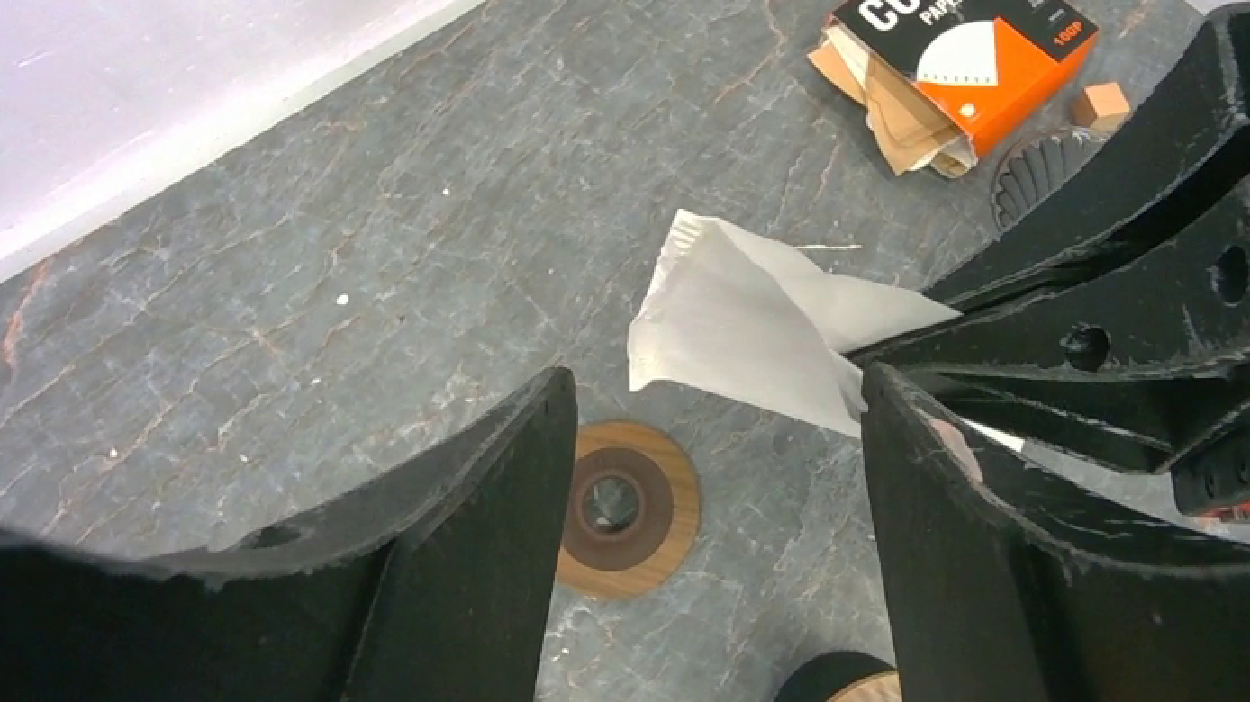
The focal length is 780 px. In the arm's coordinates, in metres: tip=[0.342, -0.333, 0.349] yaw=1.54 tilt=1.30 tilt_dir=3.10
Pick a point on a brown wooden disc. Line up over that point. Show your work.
Brown wooden disc: pixel (615, 564)
Going straight down, the gripper lands at: (718, 549)
Offset right in the picture ≈ -0.058 m
Offset up in the picture ≈ -0.009 m
Picture right, in the arm's axes = (cos(yaw), sin(yaw)) = (cos(1.54), sin(1.54)) = (0.031, 1.000)
Picture up, in the arm's axes = (-sin(yaw), cos(yaw)) = (-1.000, 0.031)
Move = offset right × picture right + offset up × picture up = -0.058 × (0.031, 1.000) + (-0.009) × (-1.000, 0.031) = (0.007, -0.058) m
Goal = tip + move = (0.342, -0.333) + (0.007, -0.058) = (0.349, -0.391) m
Distance to move = √(0.007² + (-0.058)²) = 0.058 m
Lined up before moving (within 0.02 m)? 0.058 ≥ 0.02, so no
